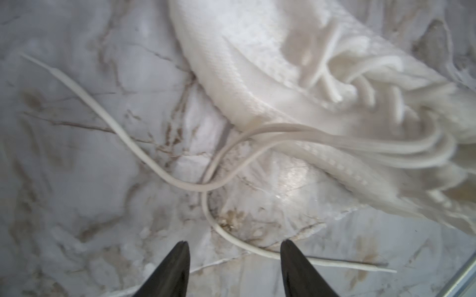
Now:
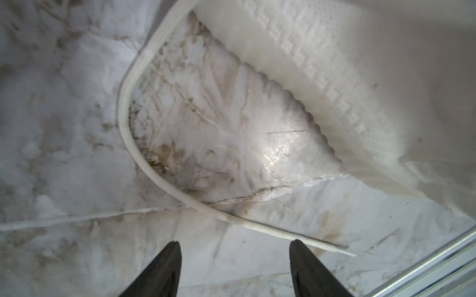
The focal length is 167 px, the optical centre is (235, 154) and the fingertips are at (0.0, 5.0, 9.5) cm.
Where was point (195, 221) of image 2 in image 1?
[256, 264]
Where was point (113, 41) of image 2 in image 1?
[196, 156]
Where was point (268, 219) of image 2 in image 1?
[313, 252]
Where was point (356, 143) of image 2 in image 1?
[365, 190]
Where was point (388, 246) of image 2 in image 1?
[425, 258]
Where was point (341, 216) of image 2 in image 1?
[372, 239]
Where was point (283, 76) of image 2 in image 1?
[299, 154]
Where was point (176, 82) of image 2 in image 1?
[234, 169]
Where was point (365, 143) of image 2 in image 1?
[371, 190]
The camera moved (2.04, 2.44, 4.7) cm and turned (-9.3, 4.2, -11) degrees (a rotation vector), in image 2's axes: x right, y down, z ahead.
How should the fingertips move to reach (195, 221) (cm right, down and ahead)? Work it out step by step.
Same point in image 1: (256, 264)
Lens distortion: small
Corrected for the turn = (256, 264) rotated by (9.3, -4.2, 11) degrees = (225, 229)
Parallax in x = 225 - 195 = 30 px
Pixels from centre = 225 - 235 = -10 px
Depth = (focal length · move right - pixels from centre · move ahead) / parallax = (167 · 2.04 - (-10) · 4.7) / 30 = (340.68 - (-47)) / 30 = 387.68 / 30 = 12.9 cm
Right of the camera ≈ -3.1 cm
Down from the camera ≈ 4.8 cm
Offset = (right, down, depth) - fingertips = (-3.1, 4.8, 12.9) - (0.0, 5.0, 9.5) = (-3.1, -0.2, 3.4) cm
Would closing now pinch that exact spot? no
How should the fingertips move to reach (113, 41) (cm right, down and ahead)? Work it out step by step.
Same point in image 1: (196, 156)
Lens distortion: small, but non-square pixels can throw off triangulation
Depth by eye ≈ 7.9 cm
Right of the camera ≈ -5.8 cm
Down from the camera ≈ -5.1 cm
Offset = (right, down, depth) - fingertips = (-5.8, -5.1, 7.9) - (0.0, 5.0, 9.5) = (-5.8, -10.1, -1.6) cm
Would closing now pinch that exact spot? no
